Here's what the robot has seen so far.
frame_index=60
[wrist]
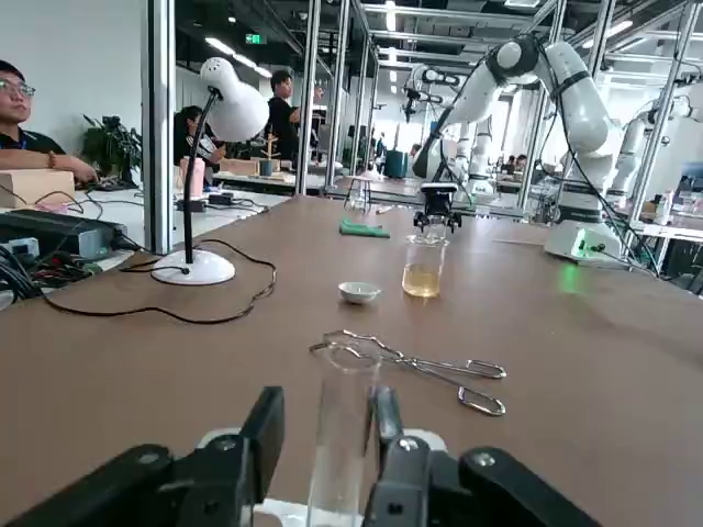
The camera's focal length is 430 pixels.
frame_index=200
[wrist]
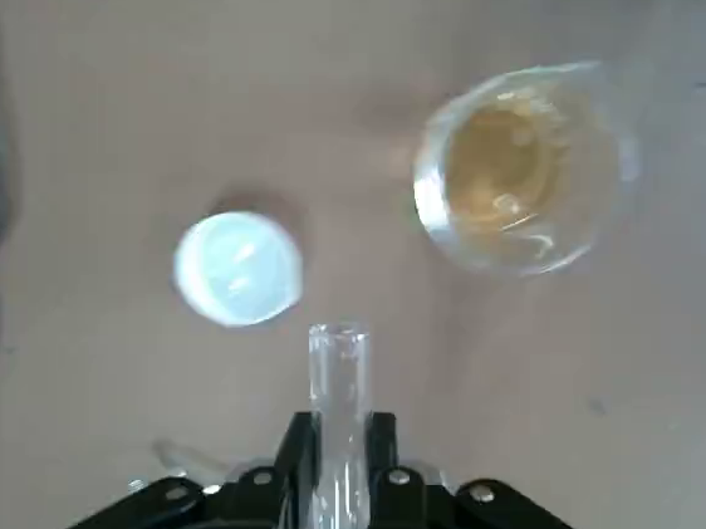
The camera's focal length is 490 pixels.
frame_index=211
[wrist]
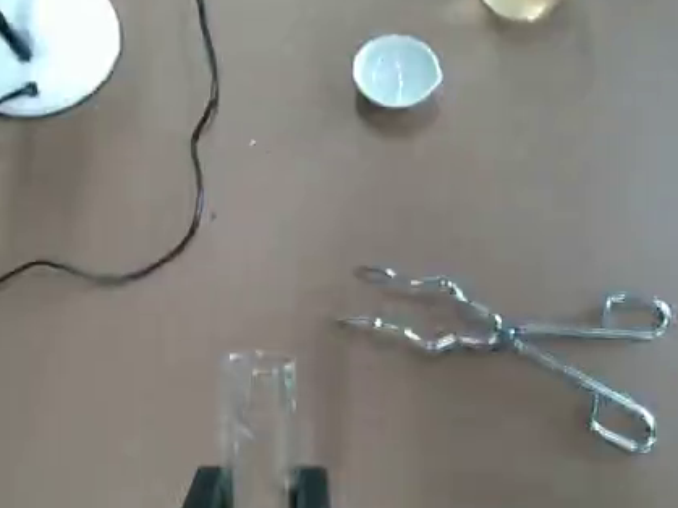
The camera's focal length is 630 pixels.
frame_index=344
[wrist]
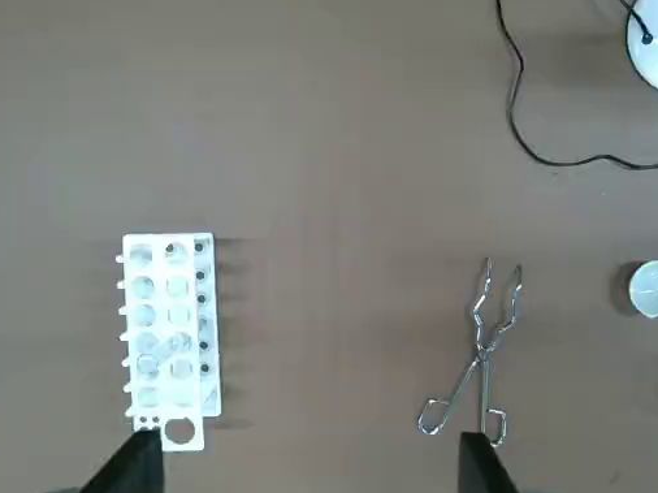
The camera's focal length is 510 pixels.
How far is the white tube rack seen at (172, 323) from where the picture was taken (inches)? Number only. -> 19.9
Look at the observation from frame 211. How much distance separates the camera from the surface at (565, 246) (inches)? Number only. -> 19.0
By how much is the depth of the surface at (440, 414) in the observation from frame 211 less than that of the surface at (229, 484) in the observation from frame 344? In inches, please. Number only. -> 7.1
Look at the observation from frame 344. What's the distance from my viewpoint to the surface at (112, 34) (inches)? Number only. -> 22.8
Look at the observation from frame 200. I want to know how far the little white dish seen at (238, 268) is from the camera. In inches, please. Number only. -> 11.1
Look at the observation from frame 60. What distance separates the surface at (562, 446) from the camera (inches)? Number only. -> 15.3
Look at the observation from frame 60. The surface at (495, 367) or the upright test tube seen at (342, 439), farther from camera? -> surface at (495, 367)
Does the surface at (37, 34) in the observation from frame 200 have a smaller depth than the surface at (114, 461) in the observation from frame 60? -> nope
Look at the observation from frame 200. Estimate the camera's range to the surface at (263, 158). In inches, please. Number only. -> 11.1
